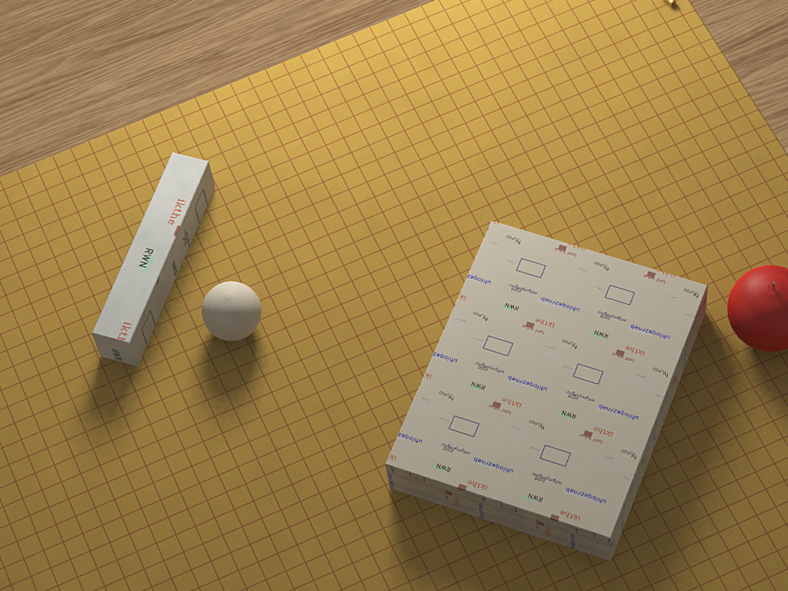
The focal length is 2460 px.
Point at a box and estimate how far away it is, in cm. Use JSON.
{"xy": [548, 389], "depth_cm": 214.8}
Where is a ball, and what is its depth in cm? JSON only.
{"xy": [231, 311], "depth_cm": 220.9}
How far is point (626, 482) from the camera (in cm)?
209.8
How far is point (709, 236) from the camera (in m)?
2.268
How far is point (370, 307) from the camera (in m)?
2.259
